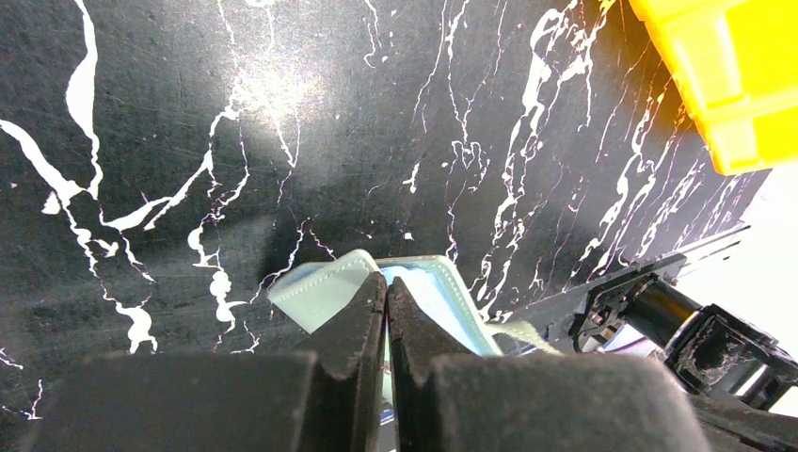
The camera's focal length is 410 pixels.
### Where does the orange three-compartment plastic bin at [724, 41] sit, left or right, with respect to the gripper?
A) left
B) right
B)

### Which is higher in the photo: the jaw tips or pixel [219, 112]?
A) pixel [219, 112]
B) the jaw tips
A)

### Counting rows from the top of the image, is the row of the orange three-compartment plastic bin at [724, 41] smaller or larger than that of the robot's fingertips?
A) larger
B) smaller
B)

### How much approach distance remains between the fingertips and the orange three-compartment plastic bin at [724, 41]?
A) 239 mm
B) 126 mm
B)

